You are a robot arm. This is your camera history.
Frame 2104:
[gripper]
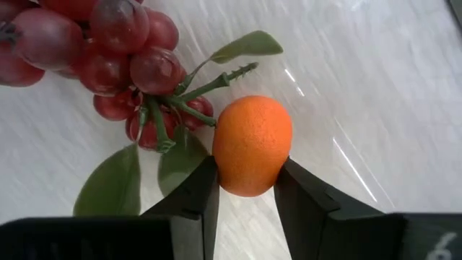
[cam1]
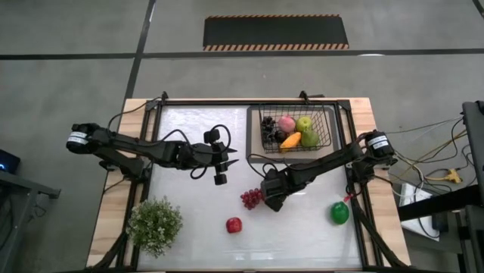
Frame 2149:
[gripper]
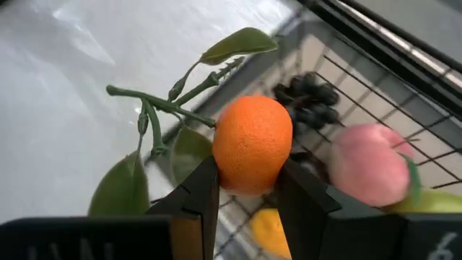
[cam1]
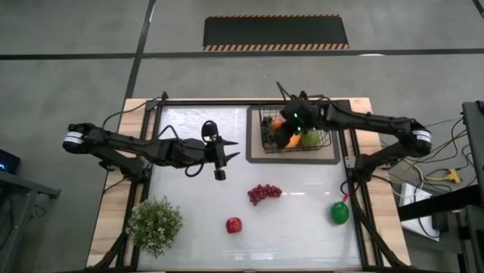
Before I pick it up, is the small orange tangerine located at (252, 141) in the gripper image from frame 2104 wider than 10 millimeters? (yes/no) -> yes
